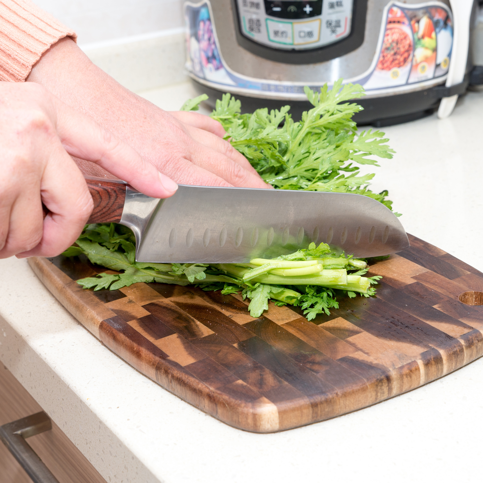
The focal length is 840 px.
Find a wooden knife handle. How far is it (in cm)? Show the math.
Position in the image: (105, 200)
Endpoints: (44, 217), (125, 192)
Apparent size = √((125 - 44)² + (217 - 192)²) = 85 px
Physical size ≈ 5.2 cm
Distance from the camera = focal length × physical size / apparent size = 840 × 5.2 / 85 = 51.4 cm
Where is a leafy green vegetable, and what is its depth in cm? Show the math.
Position in the image: (283, 168)
Endpoints: (94, 289), (379, 132)
Apparent size = √((379 - 94)² + (289 - 132)²) = 325 px
Physical size ≈ 24.2 cm
Distance from the camera = focal length × physical size / apparent size = 840 × 24.2 / 325 = 62.5 cm
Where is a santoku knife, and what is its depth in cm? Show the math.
Position in the image: (245, 223)
Endpoints: (91, 216), (402, 228)
Apparent size = √((402 - 91)² + (228 - 216)²) = 311 px
Physical size ≈ 20.7 cm
Distance from the camera = focal length × physical size / apparent size = 840 × 20.7 / 311 = 55.9 cm
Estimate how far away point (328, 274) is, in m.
0.551
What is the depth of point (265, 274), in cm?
55.8
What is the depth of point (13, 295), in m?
0.608
